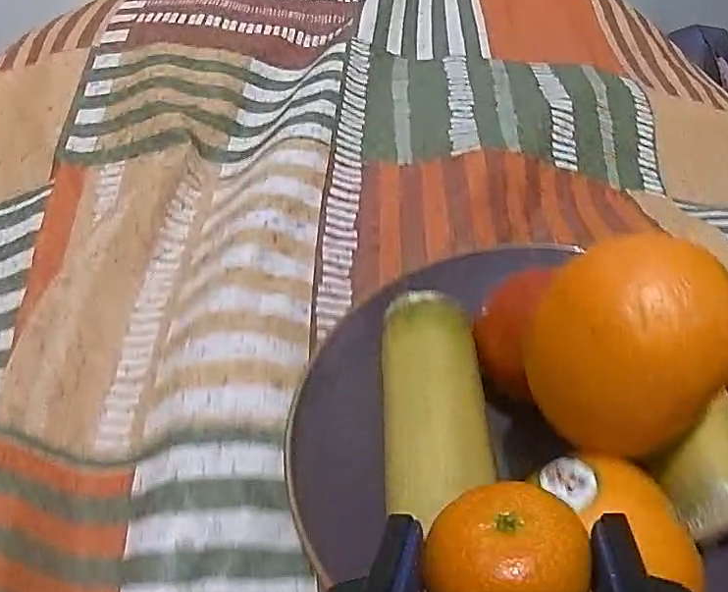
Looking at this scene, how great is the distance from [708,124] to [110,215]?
423 mm

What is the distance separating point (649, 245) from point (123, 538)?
200 mm

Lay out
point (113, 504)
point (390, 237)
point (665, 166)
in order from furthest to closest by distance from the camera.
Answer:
point (665, 166) → point (390, 237) → point (113, 504)

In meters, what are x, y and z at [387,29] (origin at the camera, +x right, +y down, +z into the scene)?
(0.008, -0.201, 0.426)

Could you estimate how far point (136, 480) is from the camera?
8.33 inches

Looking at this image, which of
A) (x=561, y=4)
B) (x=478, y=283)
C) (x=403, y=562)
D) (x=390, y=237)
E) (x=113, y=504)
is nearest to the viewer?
(x=403, y=562)

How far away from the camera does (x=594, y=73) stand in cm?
40.3

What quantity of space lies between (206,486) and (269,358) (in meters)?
0.057

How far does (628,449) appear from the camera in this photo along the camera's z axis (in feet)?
0.487

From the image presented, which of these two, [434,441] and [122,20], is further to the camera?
[122,20]

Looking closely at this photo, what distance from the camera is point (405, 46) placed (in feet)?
1.400

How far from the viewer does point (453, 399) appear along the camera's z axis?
190 mm

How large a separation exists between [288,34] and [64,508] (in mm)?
356

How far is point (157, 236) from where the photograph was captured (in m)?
0.306

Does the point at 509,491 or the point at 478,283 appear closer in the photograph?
the point at 509,491

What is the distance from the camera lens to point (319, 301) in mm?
269

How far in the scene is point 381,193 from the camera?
0.323m

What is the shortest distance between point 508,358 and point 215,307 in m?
0.123

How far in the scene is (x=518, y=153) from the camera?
33.3cm

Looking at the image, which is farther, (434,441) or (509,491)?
(434,441)

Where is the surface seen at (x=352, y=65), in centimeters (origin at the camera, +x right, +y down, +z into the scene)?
(-1.4, -15.4, 38.6)

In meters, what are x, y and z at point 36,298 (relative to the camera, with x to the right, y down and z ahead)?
(-0.175, -0.004, 0.287)

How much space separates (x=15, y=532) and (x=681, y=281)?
233 mm
